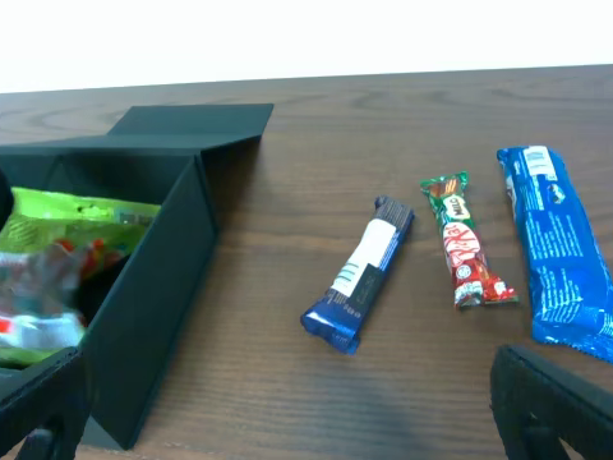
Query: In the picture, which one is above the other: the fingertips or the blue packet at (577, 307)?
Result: The blue packet at (577, 307)
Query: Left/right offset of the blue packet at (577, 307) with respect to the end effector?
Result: Right by 16.4 cm
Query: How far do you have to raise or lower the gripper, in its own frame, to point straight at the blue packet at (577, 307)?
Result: Down by 6.5 cm
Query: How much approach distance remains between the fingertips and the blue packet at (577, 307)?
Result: Around 12.1 cm
